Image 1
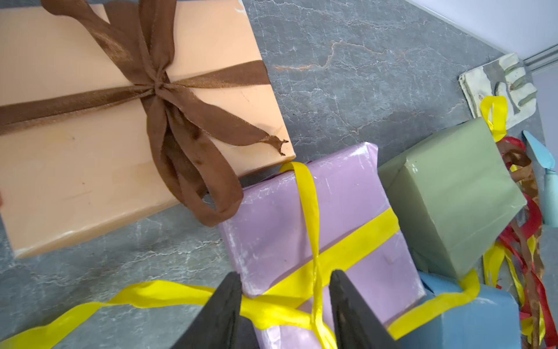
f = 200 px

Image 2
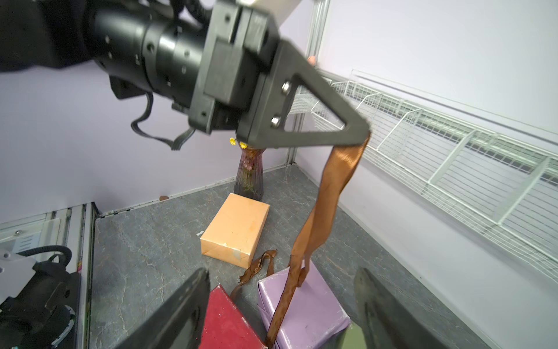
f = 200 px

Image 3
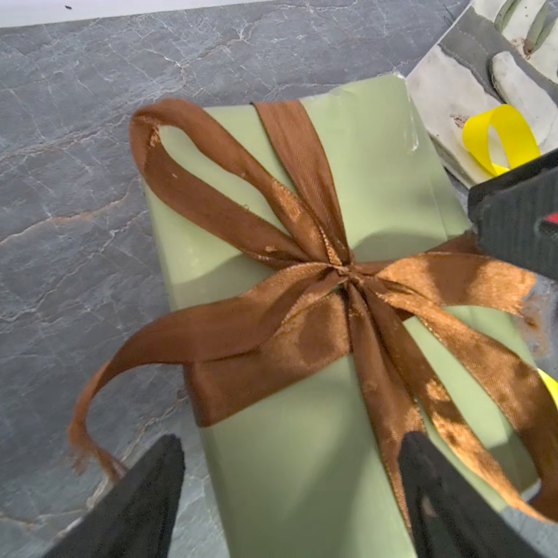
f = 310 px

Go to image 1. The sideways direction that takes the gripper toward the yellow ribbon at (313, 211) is right.
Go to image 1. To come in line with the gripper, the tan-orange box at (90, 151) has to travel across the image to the right.
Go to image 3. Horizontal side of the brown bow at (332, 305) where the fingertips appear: left
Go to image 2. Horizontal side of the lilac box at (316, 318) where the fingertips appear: left
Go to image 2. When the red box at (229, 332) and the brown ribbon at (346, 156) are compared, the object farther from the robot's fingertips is the red box.
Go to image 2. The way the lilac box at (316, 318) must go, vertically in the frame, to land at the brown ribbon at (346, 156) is up.
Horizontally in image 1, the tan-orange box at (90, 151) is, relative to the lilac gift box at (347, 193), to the left.
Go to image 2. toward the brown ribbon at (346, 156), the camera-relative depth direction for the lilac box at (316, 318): closer
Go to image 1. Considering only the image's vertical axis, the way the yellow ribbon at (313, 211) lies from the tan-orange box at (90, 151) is down.
